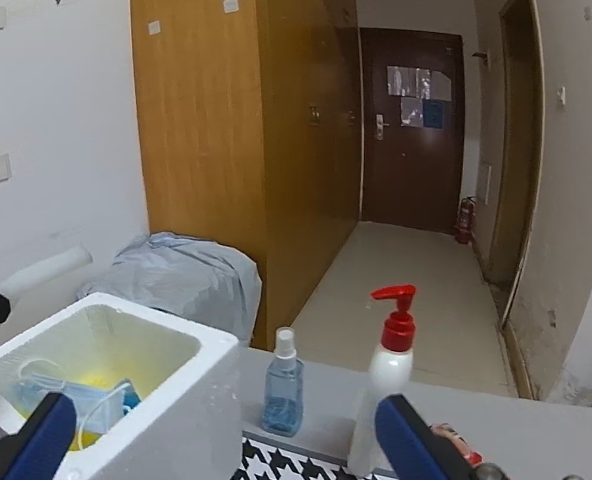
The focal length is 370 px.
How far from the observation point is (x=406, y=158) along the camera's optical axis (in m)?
3.538

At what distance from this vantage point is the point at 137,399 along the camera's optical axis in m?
0.225

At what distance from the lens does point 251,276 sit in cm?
142.0

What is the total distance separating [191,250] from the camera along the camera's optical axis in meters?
1.444

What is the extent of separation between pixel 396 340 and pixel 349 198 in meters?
2.910

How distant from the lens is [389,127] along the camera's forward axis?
3.499 meters

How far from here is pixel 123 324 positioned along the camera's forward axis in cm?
30.8

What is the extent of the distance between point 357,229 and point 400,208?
54.2 cm

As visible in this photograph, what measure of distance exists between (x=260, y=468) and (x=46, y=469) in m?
0.307

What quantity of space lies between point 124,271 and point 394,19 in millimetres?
3441

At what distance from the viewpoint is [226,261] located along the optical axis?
4.564 ft

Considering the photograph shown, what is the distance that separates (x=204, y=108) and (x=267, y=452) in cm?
129.2

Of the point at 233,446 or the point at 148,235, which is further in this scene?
the point at 148,235

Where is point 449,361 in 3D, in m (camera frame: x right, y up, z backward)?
(0.805, -0.574, -1.671)

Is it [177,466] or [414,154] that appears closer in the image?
[177,466]

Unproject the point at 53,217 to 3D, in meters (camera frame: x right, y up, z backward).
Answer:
(-0.841, 0.106, -1.086)

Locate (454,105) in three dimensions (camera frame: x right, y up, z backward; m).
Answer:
(1.604, 1.348, -3.211)

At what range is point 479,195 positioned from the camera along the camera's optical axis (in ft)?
10.312

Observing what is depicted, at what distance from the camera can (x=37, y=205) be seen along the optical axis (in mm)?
1012

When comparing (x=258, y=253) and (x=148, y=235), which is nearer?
(x=258, y=253)

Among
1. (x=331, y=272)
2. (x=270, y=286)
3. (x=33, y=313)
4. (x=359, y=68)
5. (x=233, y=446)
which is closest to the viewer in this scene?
(x=233, y=446)

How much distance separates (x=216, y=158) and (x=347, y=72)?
187.8 cm

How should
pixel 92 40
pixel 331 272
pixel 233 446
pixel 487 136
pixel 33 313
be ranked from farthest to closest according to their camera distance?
1. pixel 487 136
2. pixel 331 272
3. pixel 92 40
4. pixel 33 313
5. pixel 233 446
